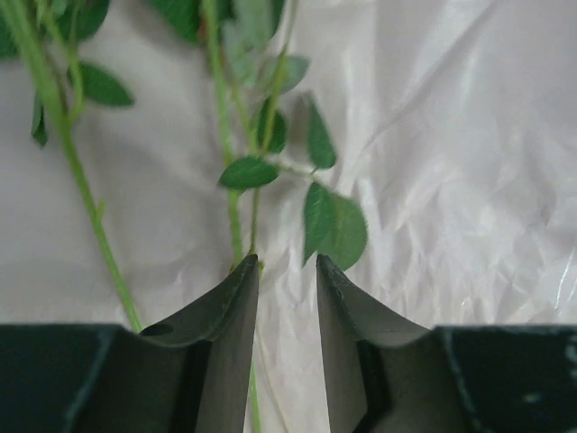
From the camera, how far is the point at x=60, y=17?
Estimated at 16.0 cm.
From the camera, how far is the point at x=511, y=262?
Estimated at 22.7 cm.
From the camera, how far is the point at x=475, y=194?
Estimated at 21.3 cm.
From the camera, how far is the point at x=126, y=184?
Estimated at 19.3 cm.
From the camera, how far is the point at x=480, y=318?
Estimated at 23.8 cm.
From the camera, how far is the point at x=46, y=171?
Estimated at 18.7 cm.
